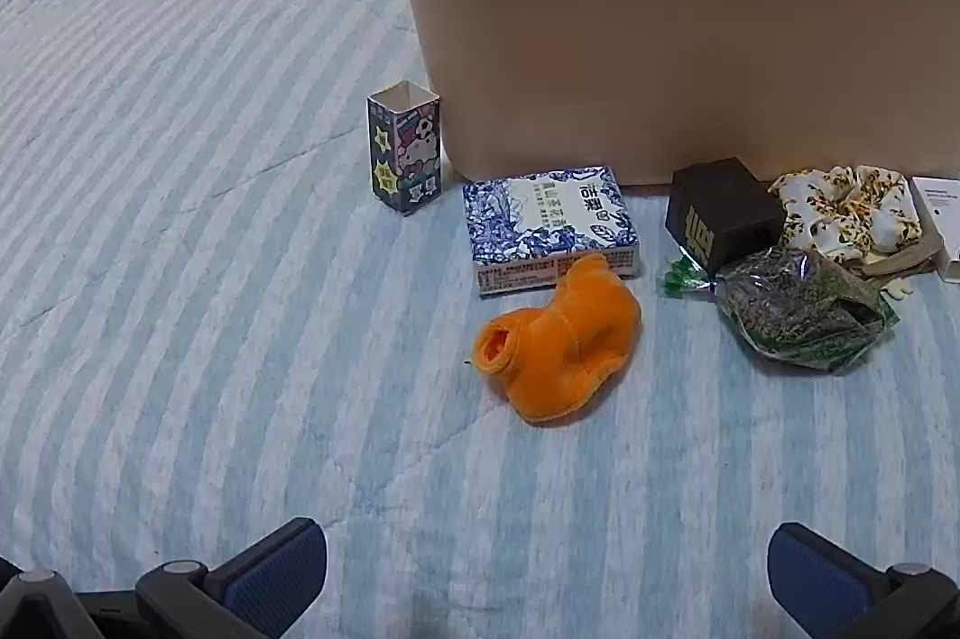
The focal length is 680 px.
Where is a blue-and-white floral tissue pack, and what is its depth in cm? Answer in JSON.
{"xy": [530, 225], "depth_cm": 25.2}
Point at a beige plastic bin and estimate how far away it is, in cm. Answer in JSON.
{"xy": [646, 18], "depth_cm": 21.6}
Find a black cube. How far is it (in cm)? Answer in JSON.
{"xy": [726, 214], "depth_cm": 24.9}
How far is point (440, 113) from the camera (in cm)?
26.7
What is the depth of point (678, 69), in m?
0.236
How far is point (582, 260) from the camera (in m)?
0.242
